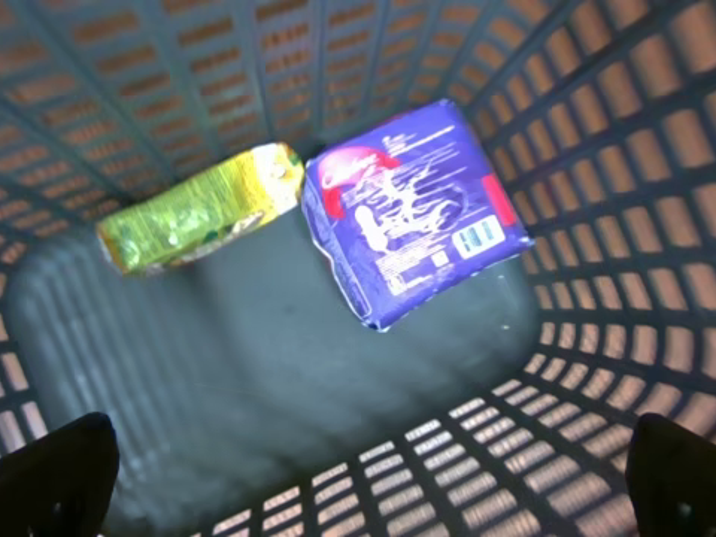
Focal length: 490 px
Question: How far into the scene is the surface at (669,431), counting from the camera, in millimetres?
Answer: The surface at (669,431) sits about 80 millimetres away.

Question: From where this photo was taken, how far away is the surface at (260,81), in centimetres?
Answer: Looks like 26.6 centimetres.

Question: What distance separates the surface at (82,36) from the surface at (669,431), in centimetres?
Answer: ~22.1 centimetres

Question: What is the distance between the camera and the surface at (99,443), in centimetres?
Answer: It's 9.0 centimetres away.

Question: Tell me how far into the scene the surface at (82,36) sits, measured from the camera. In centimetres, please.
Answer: It's roughly 18.4 centimetres from the lens.

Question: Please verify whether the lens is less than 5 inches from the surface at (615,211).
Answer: No.

